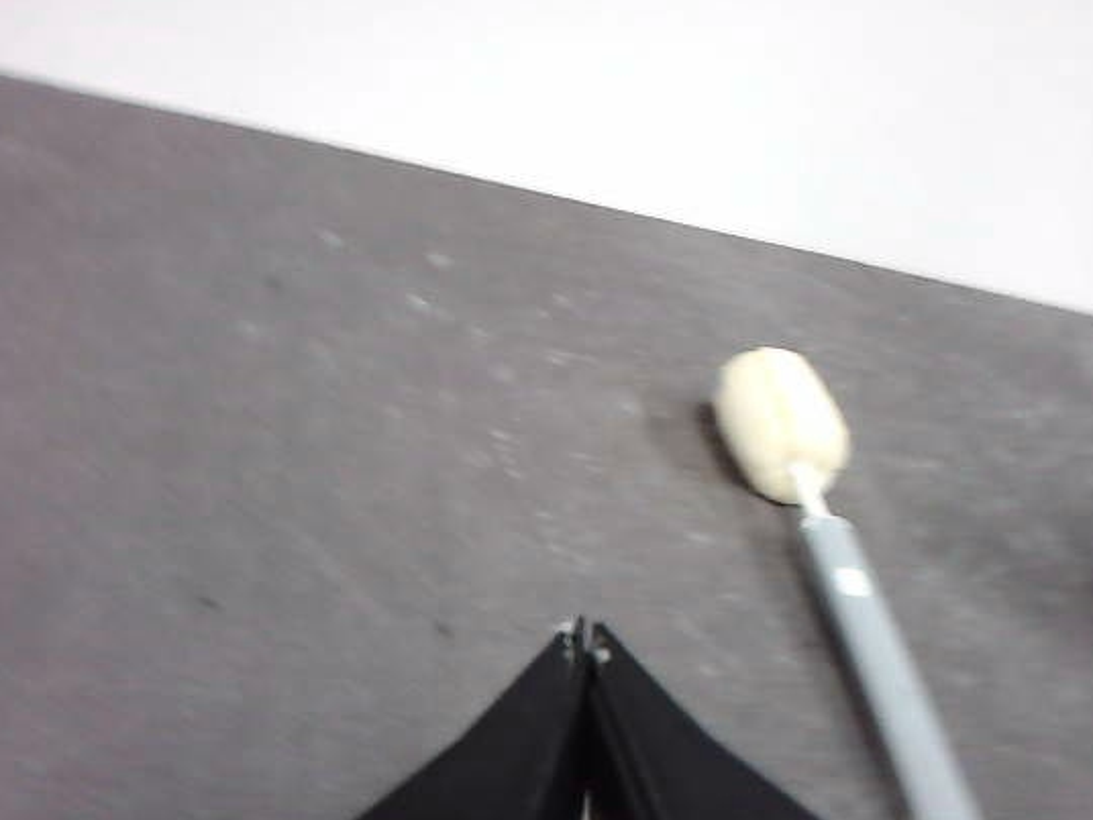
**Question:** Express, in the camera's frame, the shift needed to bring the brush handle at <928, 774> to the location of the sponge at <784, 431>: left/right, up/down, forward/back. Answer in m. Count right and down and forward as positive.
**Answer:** [-0.018, -0.115, +0.129]

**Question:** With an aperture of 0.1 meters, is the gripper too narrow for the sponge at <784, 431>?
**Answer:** No

